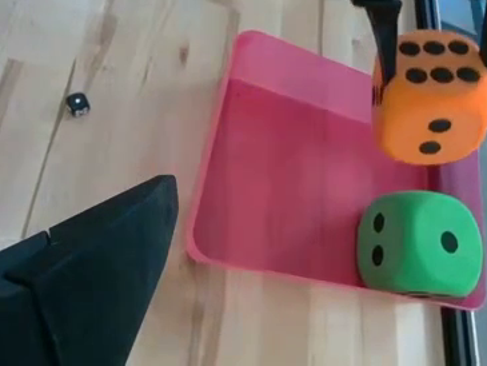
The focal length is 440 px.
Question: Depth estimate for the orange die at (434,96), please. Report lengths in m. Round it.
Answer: 0.31 meters

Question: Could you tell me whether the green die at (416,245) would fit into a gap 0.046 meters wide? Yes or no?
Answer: No

